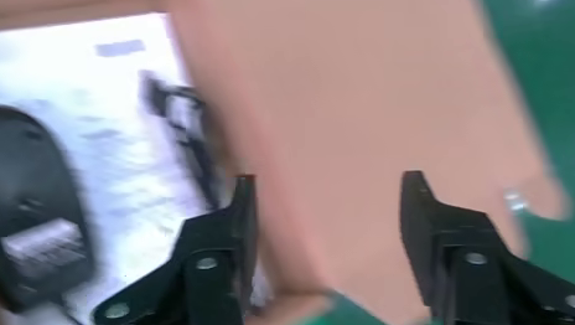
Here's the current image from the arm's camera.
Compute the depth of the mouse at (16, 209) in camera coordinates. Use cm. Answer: I'd estimate 27.5 centimeters.
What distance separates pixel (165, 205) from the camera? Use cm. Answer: It's 34.3 centimeters away.
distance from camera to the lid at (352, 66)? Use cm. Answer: That's 37.0 centimeters.
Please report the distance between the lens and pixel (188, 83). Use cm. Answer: About 37.2 centimeters from the camera.
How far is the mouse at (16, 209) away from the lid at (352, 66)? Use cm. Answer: roughly 22.3 centimeters
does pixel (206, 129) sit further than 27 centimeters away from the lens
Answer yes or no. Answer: yes
